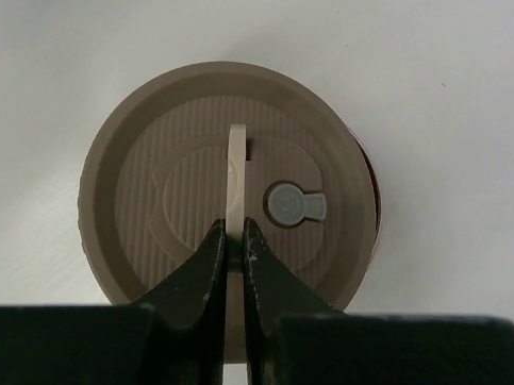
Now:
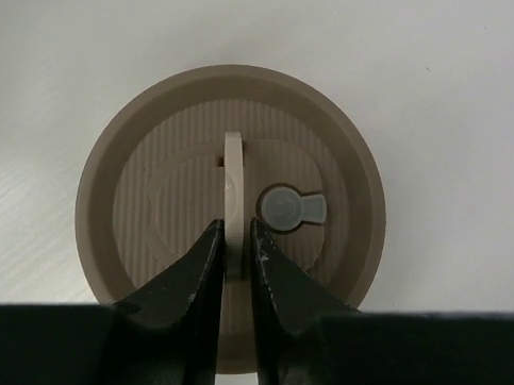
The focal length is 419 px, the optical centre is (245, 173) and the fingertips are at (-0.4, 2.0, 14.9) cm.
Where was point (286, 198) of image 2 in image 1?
[291, 194]
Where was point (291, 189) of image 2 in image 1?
[295, 187]
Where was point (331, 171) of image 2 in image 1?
[330, 172]
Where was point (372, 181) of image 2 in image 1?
[365, 184]
